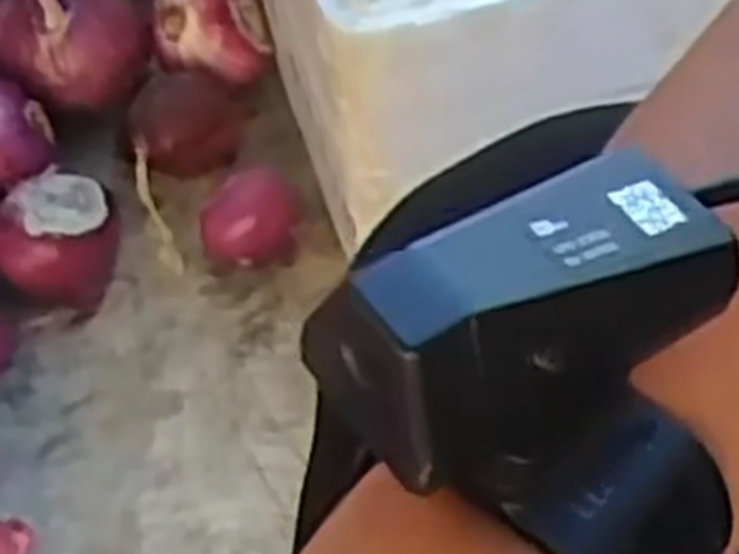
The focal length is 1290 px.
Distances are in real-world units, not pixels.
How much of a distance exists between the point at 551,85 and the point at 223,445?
30.8cm

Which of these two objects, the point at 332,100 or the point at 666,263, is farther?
the point at 332,100

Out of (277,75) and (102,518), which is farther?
(277,75)

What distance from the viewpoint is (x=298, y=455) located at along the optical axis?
0.826 meters

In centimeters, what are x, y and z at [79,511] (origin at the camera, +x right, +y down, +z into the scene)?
(-18.2, 14.7, 80.3)

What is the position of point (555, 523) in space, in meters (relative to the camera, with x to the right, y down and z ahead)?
(0.031, 0.041, 0.212)

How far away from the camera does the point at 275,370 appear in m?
0.860

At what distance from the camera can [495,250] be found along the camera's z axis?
19.5cm

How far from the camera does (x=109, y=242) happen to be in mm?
860

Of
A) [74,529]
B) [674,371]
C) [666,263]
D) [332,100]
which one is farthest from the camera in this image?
[74,529]

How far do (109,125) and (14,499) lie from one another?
287 mm

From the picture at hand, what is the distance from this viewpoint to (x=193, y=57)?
3.077 feet

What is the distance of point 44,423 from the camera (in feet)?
2.743

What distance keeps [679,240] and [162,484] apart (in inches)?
25.33

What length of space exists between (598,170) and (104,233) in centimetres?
67.8

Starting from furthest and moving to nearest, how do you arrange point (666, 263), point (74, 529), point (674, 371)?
point (74, 529) → point (674, 371) → point (666, 263)

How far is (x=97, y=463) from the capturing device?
32.45 inches

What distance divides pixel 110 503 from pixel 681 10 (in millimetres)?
454

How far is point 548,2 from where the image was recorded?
69.4cm

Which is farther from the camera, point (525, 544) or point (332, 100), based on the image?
point (332, 100)

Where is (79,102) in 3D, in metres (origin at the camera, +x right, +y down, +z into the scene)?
(-0.209, -0.125, 0.935)

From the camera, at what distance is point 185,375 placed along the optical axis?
858 mm

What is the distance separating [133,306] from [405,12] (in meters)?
0.333
